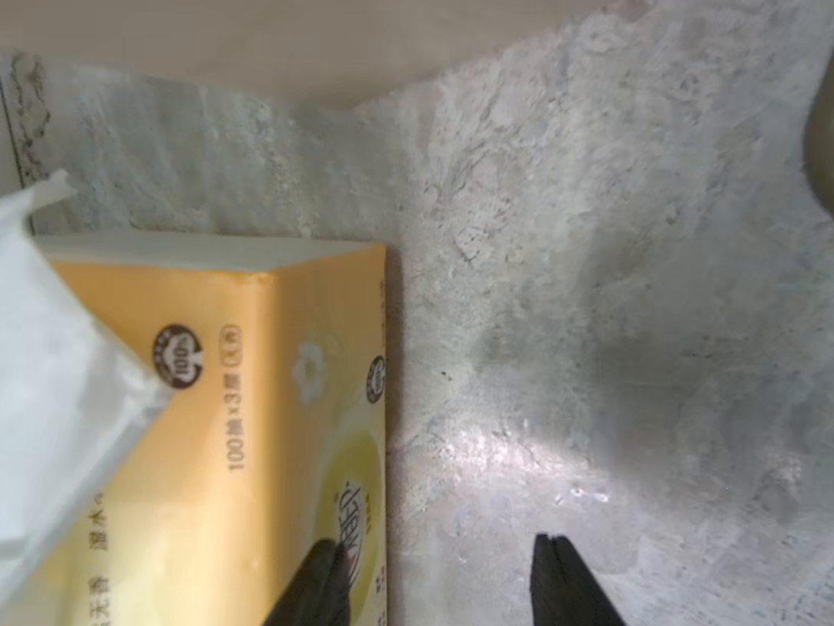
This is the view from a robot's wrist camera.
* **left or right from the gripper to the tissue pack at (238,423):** left
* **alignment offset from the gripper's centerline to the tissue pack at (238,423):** left 0.037 metres and up 0.020 metres
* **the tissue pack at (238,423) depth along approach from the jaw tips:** 0.012 metres
